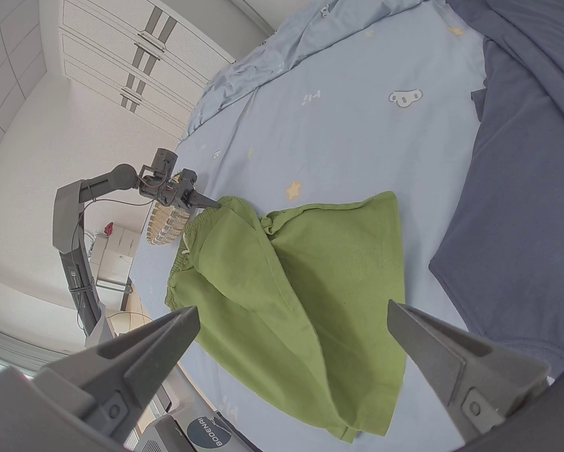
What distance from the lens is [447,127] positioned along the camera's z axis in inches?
7.65

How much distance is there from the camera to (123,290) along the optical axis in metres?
2.811

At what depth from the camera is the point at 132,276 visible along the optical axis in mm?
1006

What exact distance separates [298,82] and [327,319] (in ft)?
1.807

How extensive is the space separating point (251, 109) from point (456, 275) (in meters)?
0.689

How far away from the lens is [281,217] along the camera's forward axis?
0.310m

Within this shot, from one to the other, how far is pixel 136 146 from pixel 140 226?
1320 millimetres

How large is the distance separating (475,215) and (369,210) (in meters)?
0.115

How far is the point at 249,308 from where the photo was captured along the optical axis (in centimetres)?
27.2

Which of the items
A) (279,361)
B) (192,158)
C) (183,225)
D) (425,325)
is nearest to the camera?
(425,325)

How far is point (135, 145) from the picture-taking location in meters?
2.195

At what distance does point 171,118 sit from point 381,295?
240.3 centimetres

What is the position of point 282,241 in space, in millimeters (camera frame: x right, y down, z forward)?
(1, 22, 288)

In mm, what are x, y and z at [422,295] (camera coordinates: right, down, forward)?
(139, 72, 175)

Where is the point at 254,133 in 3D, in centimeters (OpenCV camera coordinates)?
(-7.7, -25.4, 52.9)

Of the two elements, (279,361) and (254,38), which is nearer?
(279,361)

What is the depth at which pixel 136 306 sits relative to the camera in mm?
2516

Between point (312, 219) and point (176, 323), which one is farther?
point (312, 219)

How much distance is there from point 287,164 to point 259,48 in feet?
2.918

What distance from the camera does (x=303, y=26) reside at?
477 millimetres

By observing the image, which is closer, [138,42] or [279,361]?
[279,361]

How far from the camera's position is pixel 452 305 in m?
0.152

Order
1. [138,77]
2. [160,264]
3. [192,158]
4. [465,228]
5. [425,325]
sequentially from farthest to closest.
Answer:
[138,77] > [192,158] > [160,264] > [465,228] > [425,325]
